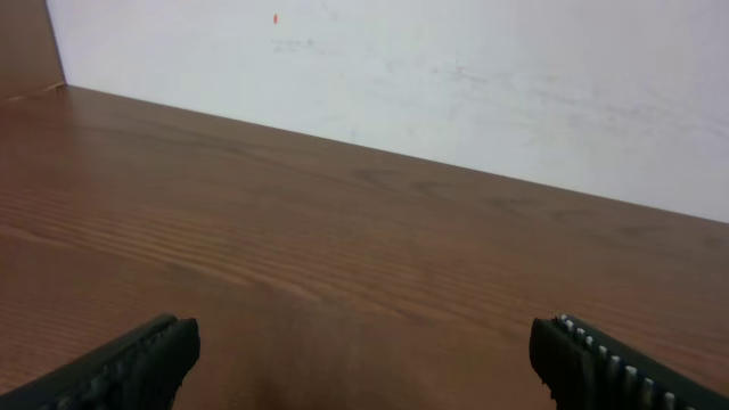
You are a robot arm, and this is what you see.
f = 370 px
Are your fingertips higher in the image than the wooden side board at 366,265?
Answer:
No.
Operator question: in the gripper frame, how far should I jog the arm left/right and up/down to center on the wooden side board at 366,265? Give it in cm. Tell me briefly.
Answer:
You'd move 0.1 centimeters left and 15.3 centimeters down.
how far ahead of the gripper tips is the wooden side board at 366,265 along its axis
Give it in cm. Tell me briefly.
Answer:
24.8 centimeters forward.
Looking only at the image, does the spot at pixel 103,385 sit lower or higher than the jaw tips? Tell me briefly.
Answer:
In the image, the spot at pixel 103,385 appears lower than the jaw tips.
